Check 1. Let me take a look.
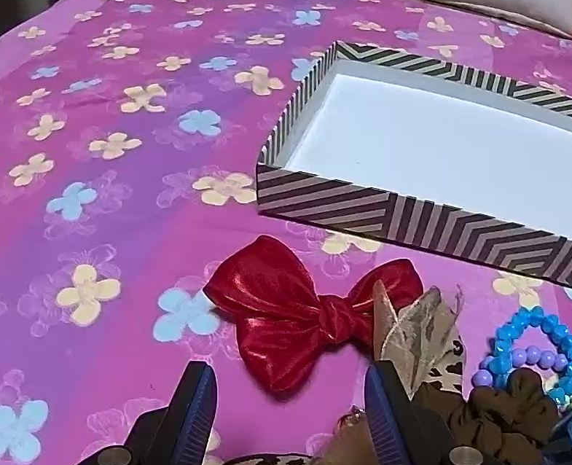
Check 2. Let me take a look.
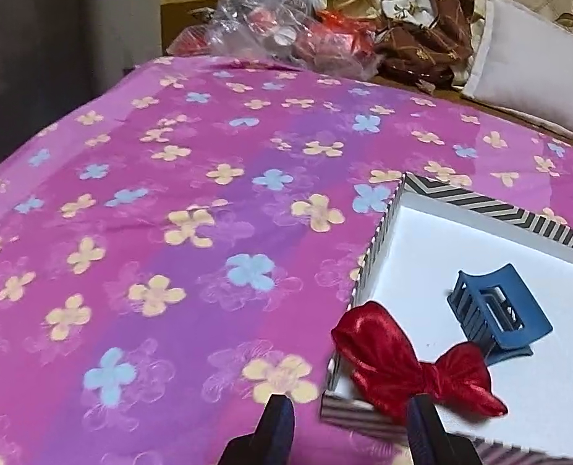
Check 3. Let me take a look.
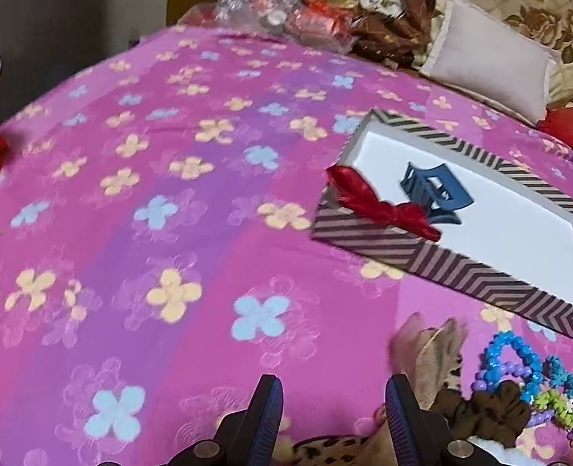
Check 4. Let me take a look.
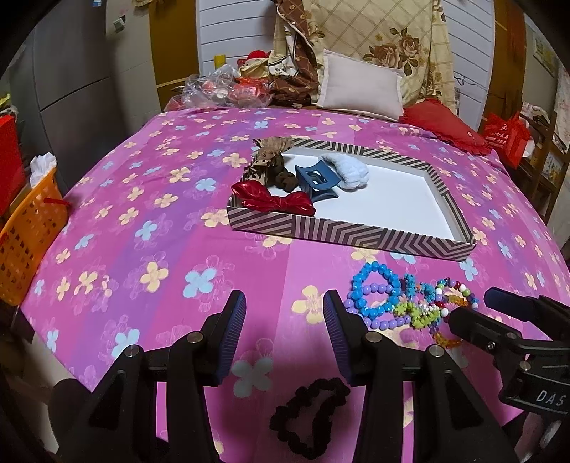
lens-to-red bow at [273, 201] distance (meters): 0.264
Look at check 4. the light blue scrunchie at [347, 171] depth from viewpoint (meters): 0.316
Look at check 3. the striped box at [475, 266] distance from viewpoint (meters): 0.226
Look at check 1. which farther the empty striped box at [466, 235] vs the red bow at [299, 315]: empty striped box
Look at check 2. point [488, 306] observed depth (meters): 0.215
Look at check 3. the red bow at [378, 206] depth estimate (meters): 0.265
